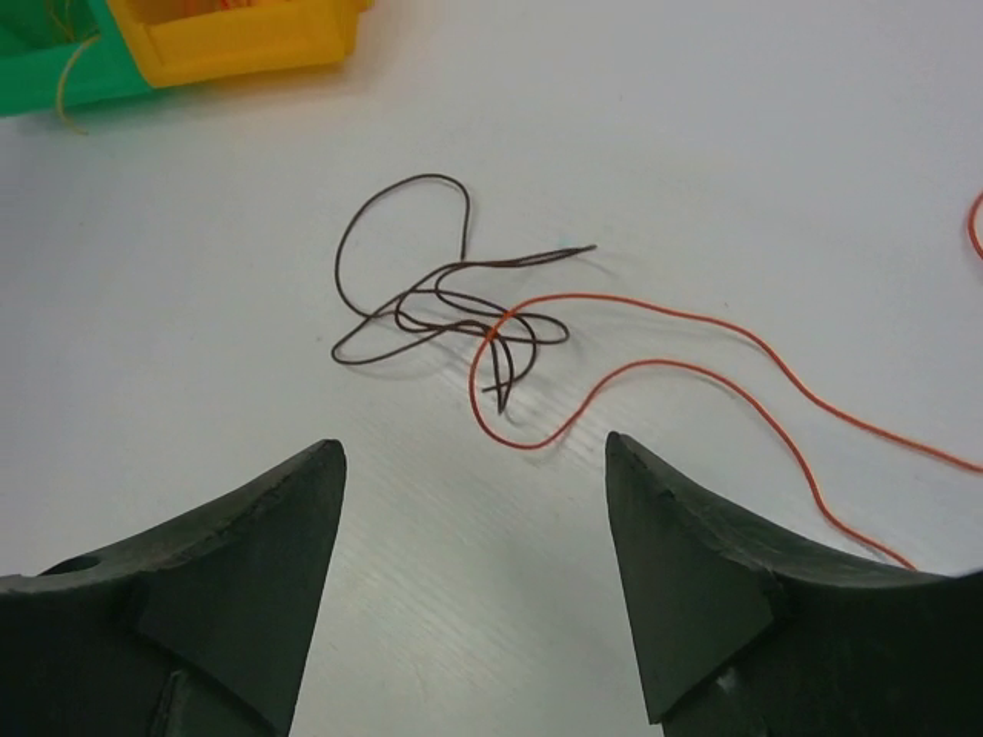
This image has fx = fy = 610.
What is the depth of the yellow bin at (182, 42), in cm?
32.1
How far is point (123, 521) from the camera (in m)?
0.296
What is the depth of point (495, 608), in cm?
24.0
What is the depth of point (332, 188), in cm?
31.2
